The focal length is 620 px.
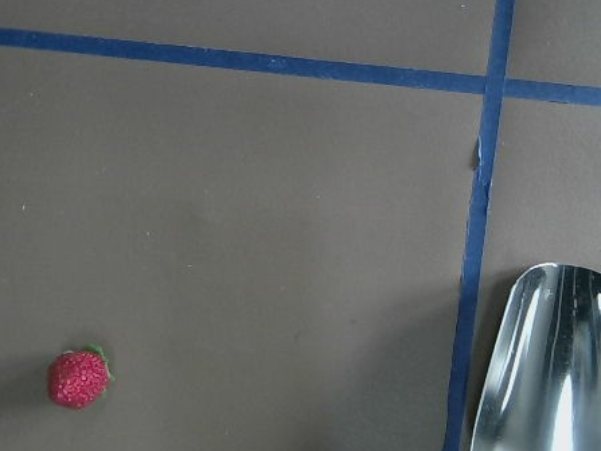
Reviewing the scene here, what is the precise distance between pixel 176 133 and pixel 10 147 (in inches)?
3.75

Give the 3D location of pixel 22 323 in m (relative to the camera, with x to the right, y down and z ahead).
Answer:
(-0.157, 0.055, 0.363)

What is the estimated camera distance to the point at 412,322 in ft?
1.114

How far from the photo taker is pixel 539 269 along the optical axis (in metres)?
0.322

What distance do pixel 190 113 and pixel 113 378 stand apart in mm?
155

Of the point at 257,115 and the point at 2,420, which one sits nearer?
the point at 257,115

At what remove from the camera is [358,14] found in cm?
33.5

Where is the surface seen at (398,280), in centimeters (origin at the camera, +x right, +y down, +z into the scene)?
(5.4, 3.0, 33.9)

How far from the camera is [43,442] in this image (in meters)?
0.365

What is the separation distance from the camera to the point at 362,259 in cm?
34.1

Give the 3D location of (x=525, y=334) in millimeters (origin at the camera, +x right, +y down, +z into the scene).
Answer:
(117, 57, 318)

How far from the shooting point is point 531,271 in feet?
1.058

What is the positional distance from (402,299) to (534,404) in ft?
0.284

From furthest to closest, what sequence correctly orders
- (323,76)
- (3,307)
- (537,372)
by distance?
(3,307) > (323,76) > (537,372)

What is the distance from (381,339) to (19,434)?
0.213 meters

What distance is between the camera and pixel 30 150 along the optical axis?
359 millimetres

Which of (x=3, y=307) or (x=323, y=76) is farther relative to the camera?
(x=3, y=307)

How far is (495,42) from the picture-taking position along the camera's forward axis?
327 mm

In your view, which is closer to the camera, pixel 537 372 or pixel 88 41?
pixel 537 372

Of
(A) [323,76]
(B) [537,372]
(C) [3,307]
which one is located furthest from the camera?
(C) [3,307]

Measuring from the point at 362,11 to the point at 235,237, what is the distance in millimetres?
142

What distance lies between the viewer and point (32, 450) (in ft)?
1.199

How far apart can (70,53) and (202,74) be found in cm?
7.5
